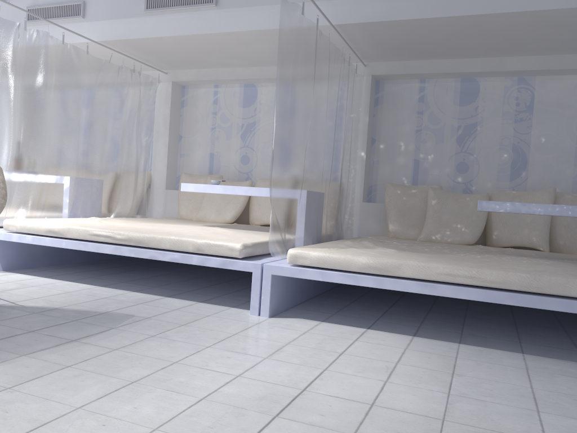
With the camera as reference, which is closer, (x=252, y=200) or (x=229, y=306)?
(x=229, y=306)

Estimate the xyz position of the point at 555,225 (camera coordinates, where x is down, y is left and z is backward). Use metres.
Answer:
(0.07, -2.11, -3.95)

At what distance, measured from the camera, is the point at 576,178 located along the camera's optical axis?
4196mm

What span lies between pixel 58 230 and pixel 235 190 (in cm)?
126

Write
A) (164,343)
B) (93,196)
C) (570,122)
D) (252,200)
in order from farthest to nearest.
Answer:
(252,200), (93,196), (570,122), (164,343)

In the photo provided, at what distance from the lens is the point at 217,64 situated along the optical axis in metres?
5.08

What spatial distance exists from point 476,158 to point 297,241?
209 cm

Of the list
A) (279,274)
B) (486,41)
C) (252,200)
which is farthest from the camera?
(252,200)

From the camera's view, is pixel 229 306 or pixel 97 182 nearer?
pixel 229 306

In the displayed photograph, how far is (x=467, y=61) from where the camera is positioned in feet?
14.2

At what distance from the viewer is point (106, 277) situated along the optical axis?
374 centimetres

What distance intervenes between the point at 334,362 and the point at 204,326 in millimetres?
764

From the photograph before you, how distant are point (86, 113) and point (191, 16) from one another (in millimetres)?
1290

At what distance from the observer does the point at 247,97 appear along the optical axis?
210 inches

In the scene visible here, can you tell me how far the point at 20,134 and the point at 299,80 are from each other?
2.25m

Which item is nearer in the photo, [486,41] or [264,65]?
[486,41]

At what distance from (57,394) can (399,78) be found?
404 centimetres

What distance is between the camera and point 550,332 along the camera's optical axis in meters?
2.91

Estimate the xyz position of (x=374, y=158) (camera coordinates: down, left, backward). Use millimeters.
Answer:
(-558, -835, -4827)

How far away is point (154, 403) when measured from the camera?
1563 millimetres

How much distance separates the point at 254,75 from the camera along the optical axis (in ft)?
16.7

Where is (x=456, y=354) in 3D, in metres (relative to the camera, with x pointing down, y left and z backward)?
(0.64, -0.78, -2.34)

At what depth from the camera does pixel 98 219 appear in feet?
12.8
